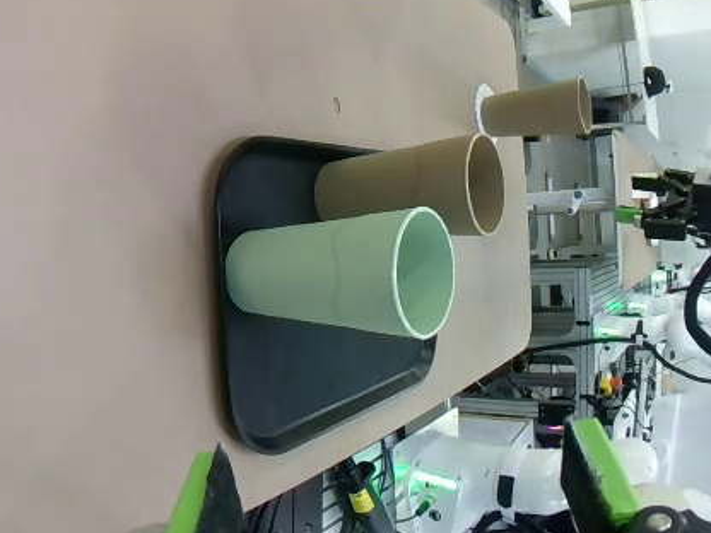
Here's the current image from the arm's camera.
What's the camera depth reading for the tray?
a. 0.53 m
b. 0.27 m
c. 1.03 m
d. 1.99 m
a
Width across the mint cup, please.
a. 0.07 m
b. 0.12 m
a
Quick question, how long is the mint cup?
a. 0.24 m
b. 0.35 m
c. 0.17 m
c
